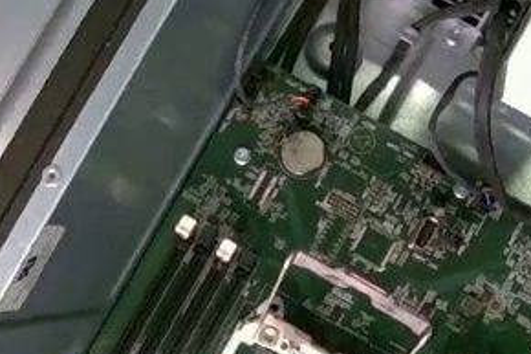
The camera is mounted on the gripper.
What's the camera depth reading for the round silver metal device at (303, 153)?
0.326 m
